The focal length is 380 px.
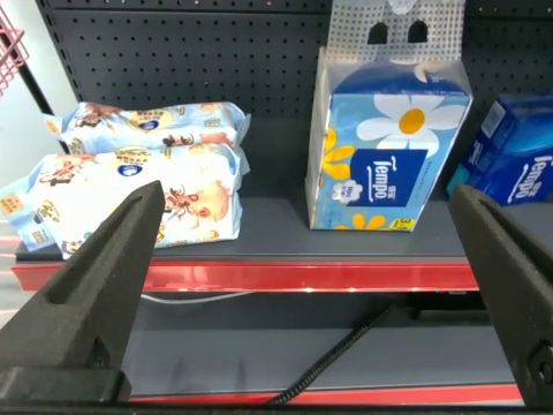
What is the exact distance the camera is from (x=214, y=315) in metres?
0.824

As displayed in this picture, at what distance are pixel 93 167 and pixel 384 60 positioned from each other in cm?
30.9

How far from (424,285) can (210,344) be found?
0.483m

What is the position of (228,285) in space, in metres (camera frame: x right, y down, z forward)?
(-0.057, 0.094, 0.463)

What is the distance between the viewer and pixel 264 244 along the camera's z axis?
468 mm

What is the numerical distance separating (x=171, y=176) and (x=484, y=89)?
1.693ft

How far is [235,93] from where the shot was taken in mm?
611

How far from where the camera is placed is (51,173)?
393 mm

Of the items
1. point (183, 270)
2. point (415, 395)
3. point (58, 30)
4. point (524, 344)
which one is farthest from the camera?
point (415, 395)

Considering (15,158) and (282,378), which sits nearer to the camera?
(282,378)

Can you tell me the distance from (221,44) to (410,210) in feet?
1.151

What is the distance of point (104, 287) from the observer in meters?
0.086

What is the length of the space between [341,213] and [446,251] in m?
0.142

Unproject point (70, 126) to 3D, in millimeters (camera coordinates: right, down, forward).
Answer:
(-243, -96, 453)

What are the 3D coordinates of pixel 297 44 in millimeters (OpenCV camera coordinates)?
(32, -236, 552)

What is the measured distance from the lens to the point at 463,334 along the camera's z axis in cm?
81.7

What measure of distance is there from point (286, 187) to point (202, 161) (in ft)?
0.519

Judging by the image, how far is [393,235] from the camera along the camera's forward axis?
48.3cm

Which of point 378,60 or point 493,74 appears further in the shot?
point 493,74

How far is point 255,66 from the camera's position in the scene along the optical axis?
57.6 centimetres

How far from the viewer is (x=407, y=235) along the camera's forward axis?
1.590ft

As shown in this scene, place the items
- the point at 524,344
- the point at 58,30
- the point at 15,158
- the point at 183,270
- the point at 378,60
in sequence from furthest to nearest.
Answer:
the point at 15,158, the point at 58,30, the point at 183,270, the point at 378,60, the point at 524,344

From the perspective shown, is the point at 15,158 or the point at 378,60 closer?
the point at 378,60
